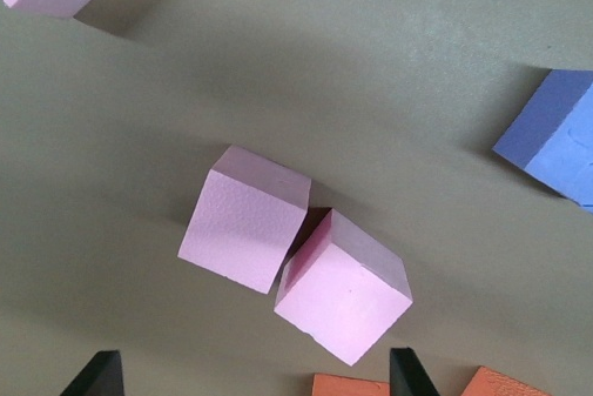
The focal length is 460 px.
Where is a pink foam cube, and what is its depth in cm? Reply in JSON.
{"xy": [251, 208], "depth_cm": 25.6}
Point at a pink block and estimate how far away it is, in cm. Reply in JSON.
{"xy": [345, 293], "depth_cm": 26.8}
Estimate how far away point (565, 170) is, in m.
0.232
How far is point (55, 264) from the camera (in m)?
0.359
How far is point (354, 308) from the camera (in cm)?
27.0
